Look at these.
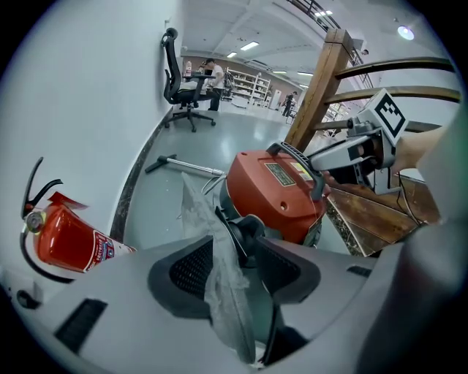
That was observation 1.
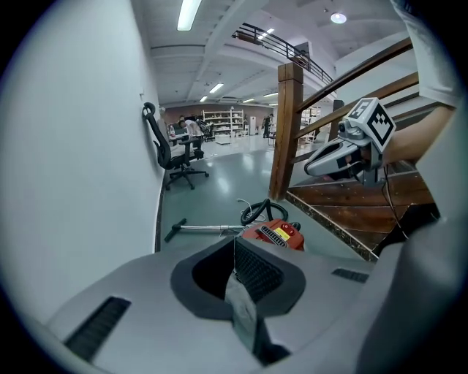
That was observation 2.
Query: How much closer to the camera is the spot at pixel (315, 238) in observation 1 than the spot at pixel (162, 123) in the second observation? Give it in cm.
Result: 166.7cm
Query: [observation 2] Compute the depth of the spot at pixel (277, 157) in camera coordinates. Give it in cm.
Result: approx. 98.9cm
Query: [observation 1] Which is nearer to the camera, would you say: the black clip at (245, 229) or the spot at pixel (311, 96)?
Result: the black clip at (245, 229)
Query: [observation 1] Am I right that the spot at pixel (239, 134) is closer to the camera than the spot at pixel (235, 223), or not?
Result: no
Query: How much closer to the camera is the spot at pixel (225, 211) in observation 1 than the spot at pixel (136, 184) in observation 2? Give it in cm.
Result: 41.0cm
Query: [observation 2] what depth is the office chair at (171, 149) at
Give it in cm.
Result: approx. 126.4cm
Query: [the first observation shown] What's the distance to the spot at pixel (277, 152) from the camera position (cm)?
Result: approx. 23.2cm
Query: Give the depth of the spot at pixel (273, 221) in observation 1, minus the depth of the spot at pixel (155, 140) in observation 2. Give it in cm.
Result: -98.8cm
